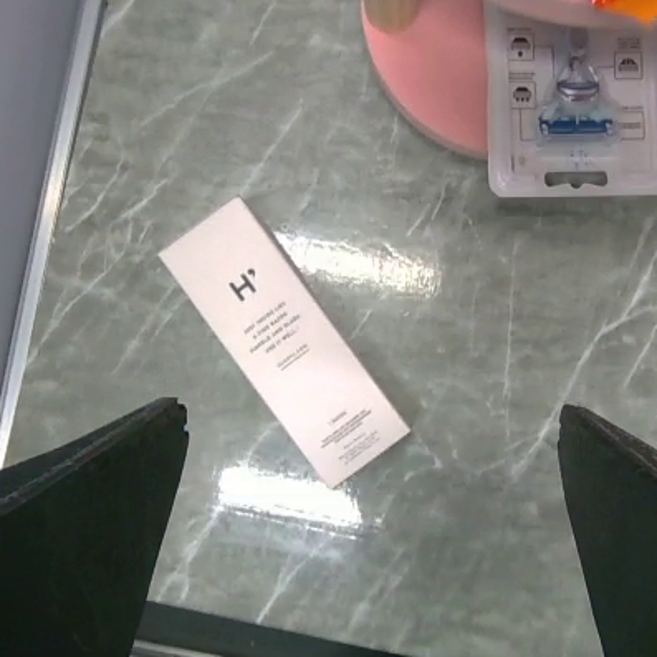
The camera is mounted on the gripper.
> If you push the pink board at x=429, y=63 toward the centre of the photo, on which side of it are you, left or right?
right
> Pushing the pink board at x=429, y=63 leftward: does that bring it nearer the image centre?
yes
